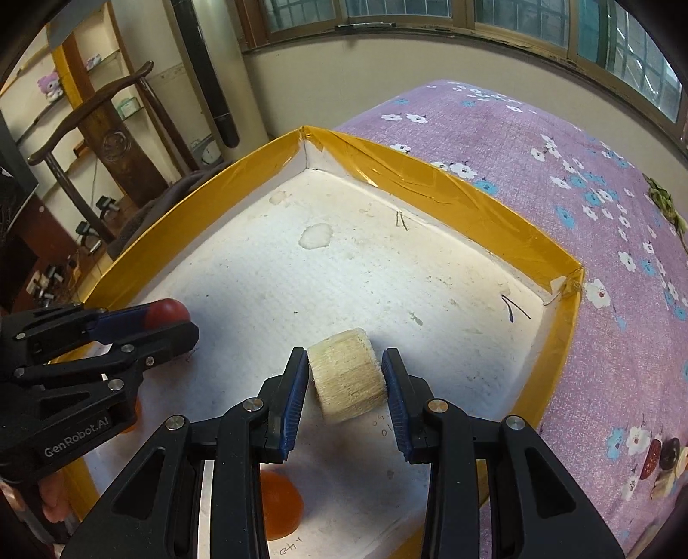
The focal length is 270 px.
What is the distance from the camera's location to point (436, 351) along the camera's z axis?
0.127 m

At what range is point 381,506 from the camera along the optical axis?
0.294ft

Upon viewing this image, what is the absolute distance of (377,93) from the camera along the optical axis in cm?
105.4

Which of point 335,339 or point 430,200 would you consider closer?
point 335,339

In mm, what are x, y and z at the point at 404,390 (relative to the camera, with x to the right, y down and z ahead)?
(22, 36, 86)

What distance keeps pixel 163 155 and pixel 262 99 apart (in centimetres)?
79.2

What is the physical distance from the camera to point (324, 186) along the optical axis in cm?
20.0

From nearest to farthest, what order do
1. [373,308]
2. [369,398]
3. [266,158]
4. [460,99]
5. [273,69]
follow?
1. [369,398]
2. [373,308]
3. [266,158]
4. [460,99]
5. [273,69]

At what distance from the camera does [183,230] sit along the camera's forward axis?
0.538 ft

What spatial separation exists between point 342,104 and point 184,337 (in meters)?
1.522

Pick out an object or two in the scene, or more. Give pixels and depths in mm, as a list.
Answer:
- pale chunk [348,379]: 97 mm

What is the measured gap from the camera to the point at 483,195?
128 mm

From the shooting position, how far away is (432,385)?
118mm

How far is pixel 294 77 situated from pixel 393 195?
159.6 cm

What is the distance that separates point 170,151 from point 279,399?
1.893m

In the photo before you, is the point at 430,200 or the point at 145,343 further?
the point at 430,200

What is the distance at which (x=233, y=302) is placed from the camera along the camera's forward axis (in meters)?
0.154

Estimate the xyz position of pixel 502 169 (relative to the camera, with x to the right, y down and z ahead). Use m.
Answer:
(0.158, -0.116, 0.207)
